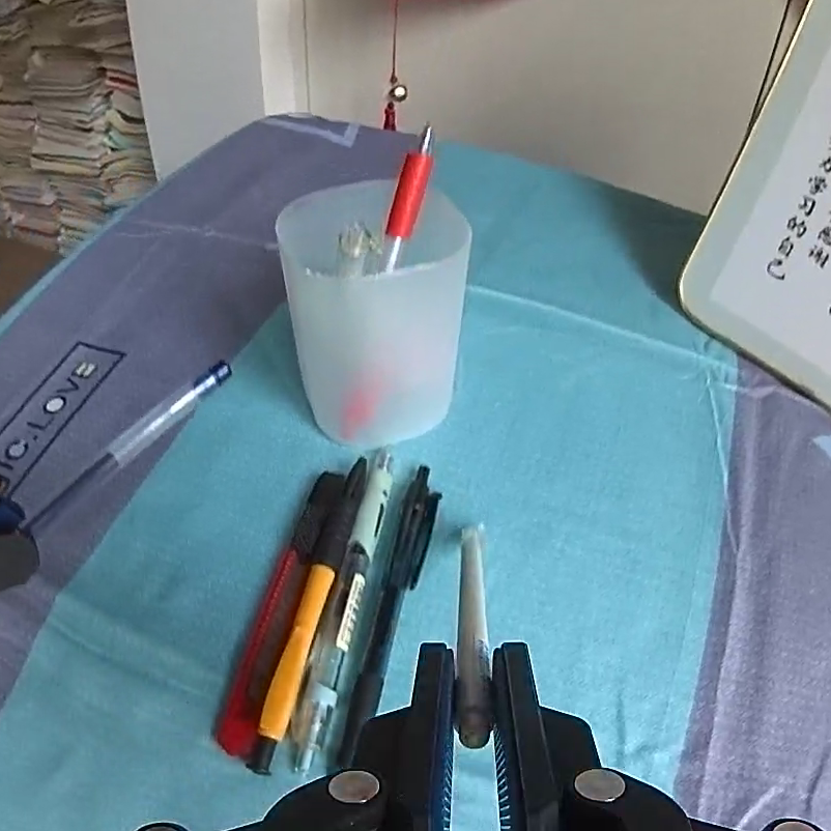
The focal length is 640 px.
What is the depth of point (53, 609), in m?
0.223
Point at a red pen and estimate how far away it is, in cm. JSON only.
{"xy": [414, 169], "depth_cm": 23.3}
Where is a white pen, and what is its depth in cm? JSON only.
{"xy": [473, 697], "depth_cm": 11.4}
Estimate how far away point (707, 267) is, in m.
0.337
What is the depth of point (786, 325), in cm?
32.2
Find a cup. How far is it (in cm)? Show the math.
Location: (374, 338)
Endpoints: (292, 328), (464, 299)
Span in the image = √((464 − 292)² + (328 − 299)²) = 174 px
Actual span ≈ 6.7 cm
Distance from the camera = focal length × actual span / span in the image = 640 × 6.7 / 174 = 24.6 cm
